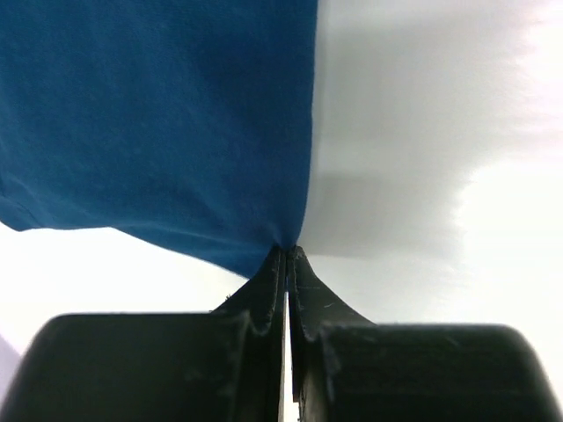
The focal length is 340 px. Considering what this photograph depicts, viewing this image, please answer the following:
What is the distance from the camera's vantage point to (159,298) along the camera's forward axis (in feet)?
0.74

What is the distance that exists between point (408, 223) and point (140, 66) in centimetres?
11.0

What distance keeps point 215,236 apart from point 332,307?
3.05 inches

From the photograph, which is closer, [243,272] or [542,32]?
[542,32]

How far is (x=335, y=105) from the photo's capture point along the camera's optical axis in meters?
0.11

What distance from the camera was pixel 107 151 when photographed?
147mm

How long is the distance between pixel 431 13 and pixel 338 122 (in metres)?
0.04

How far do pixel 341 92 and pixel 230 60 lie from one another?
0.04 meters

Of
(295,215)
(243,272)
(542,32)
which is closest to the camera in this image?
(542,32)

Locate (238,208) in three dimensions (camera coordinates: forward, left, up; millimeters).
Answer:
(136, 19, 1)

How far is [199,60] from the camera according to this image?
0.368 feet

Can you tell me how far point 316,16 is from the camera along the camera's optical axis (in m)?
0.10

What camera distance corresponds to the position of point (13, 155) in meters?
0.17

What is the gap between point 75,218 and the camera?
0.18 m

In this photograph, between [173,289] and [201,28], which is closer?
[201,28]

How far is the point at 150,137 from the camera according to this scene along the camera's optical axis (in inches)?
5.34

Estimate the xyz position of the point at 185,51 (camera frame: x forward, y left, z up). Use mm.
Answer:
(112, 33, 53)

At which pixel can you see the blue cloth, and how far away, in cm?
[159, 115], 12.9 cm
